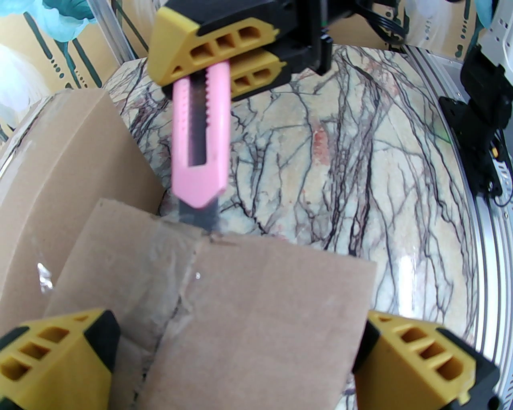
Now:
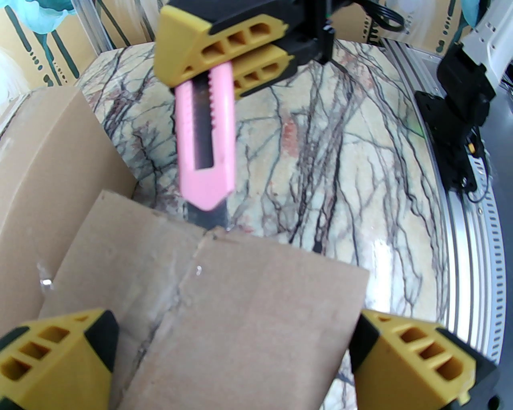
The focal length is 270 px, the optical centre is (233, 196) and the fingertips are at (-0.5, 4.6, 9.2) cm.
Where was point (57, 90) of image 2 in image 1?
[83, 92]
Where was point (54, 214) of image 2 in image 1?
[78, 219]
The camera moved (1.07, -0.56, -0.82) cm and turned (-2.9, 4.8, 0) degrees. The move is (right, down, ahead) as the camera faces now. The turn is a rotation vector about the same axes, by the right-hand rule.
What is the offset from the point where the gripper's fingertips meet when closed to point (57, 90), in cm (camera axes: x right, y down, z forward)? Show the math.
In image 1: (83, 92)
Lens distortion: too large to triangulate
Depth: about 19.1 cm
Right of the camera: about -16.3 cm
Down from the camera: about -9.9 cm
From the fingertips = (right, down, depth) - fingertips = (-16.3, -9.9, 19.1) - (-0.5, 4.6, 9.2) = (-15.8, -14.5, 9.9) cm
Between the fingers? no
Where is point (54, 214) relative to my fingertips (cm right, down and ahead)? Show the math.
In image 1: (78, 219)
Lens distortion: small
Without the rotation = (78, 219) rotated by (2.9, -4.8, 0) degrees = (47, 206)
Shift in y = 206 - 214 = -8 px, too small to triangulate
Depth: about 18.6 cm
Right of the camera: about -15.0 cm
Down from the camera: about 1.4 cm
From the fingertips = (right, down, depth) - fingertips = (-15.0, 1.4, 18.6) - (-0.5, 4.6, 9.2) = (-14.5, -3.2, 9.4) cm
Between the fingers? no
